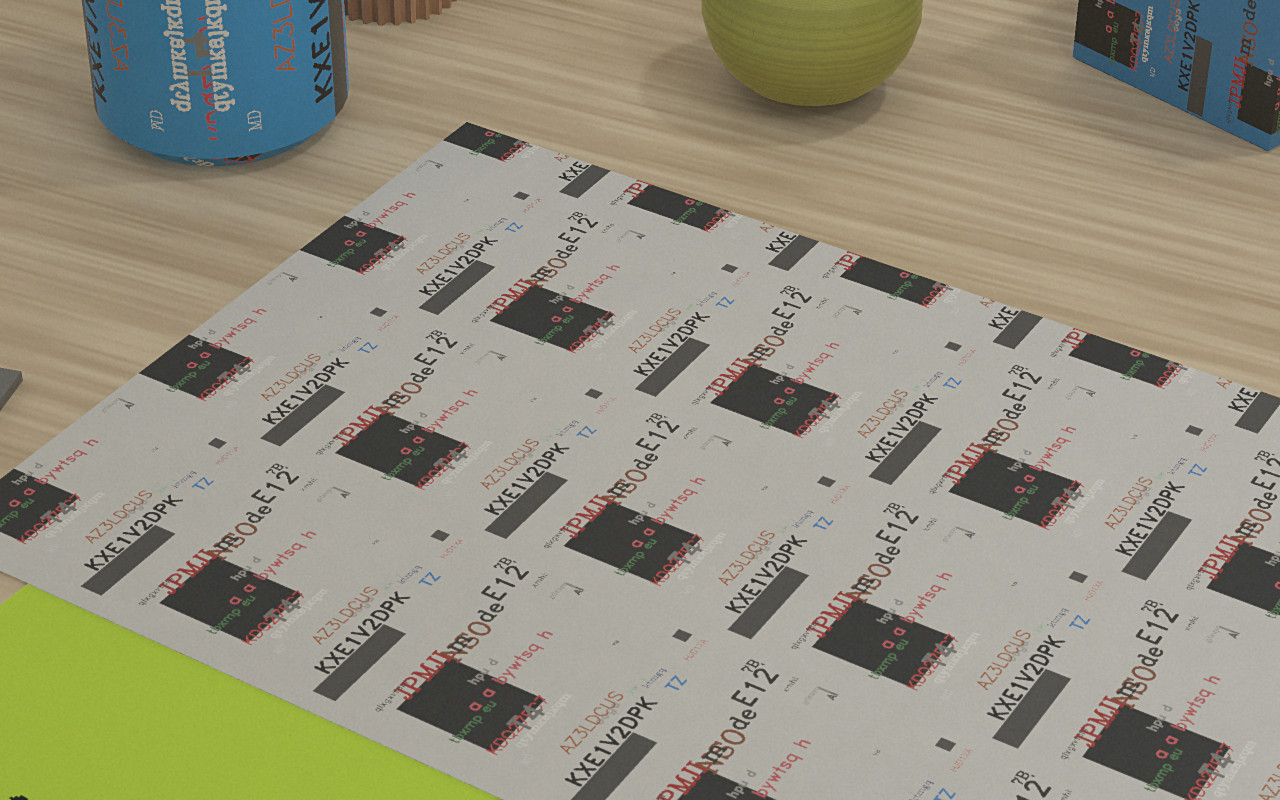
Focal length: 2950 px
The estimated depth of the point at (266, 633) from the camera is 62.7 cm.
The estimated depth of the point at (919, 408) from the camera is 69.3 cm.
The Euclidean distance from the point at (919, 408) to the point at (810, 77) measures 12.4 cm.
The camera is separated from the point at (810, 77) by 77.9 cm.
